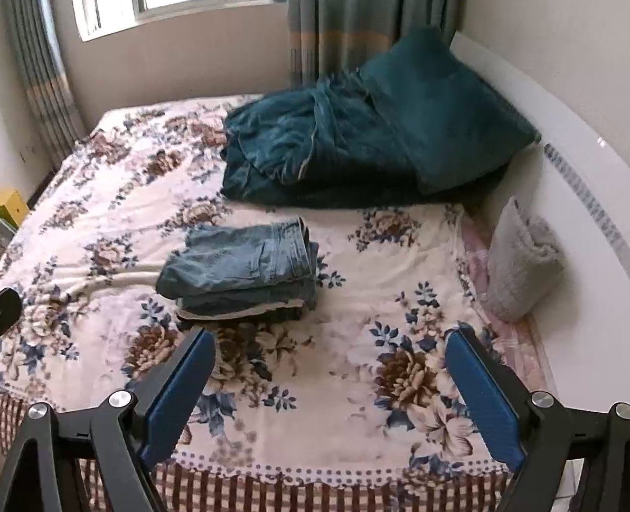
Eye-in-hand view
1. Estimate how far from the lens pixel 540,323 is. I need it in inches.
Looking through the camera, pixel 540,323 is about 33.0in away.
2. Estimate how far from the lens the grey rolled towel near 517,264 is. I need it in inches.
Looking through the camera, the grey rolled towel near 517,264 is about 30.6in away.
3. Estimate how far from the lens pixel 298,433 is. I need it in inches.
Looking through the camera, pixel 298,433 is about 26.2in away.
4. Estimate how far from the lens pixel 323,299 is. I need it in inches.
Looking through the camera, pixel 323,299 is about 36.0in away.
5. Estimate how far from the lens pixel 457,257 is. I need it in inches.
Looking through the camera, pixel 457,257 is about 40.0in away.
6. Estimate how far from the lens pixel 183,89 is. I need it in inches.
Looking through the camera, pixel 183,89 is about 75.0in away.
